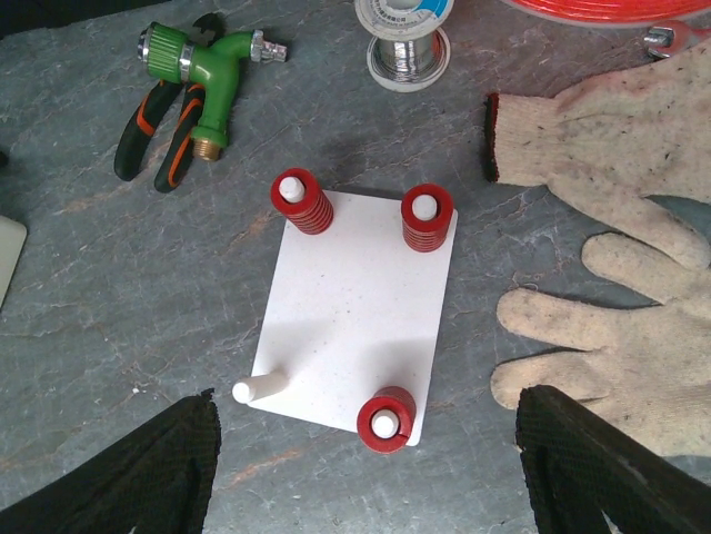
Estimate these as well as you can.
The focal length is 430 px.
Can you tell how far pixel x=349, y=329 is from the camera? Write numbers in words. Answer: twenty-nine centimetres
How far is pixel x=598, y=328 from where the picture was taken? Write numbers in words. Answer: twenty-seven centimetres
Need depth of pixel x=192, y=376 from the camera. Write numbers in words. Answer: thirty-two centimetres
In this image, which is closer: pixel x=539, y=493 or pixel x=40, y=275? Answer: pixel x=539, y=493
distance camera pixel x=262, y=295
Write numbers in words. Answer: thirty-two centimetres
